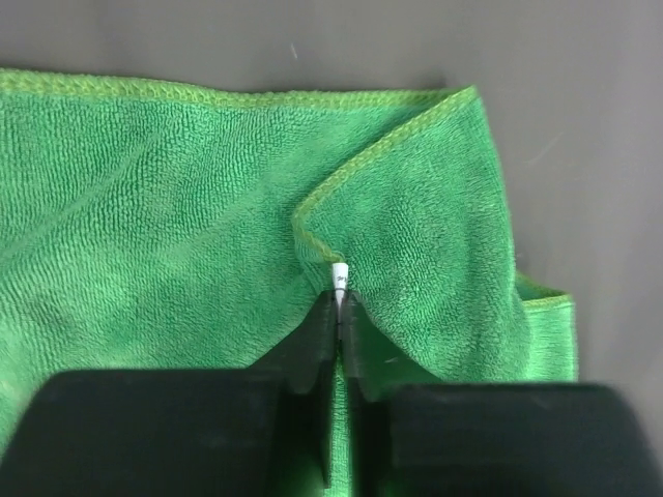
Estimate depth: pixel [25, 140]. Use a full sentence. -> The distance from the camera to pixel [25, 140] is 11.3 centimetres.
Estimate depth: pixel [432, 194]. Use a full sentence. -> The distance from the camera to pixel [432, 194] is 14.8 centimetres.
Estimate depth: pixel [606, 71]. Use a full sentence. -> The distance from the camera to pixel [606, 71] is 17.3 centimetres.
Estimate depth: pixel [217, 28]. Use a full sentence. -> The distance from the camera to pixel [217, 28] is 12.1 centimetres.
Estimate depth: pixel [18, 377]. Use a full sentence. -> The distance from the camera to pixel [18, 377] is 12.7 centimetres.
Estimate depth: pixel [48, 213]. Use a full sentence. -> The distance from the camera to pixel [48, 213] is 11.9 centimetres.
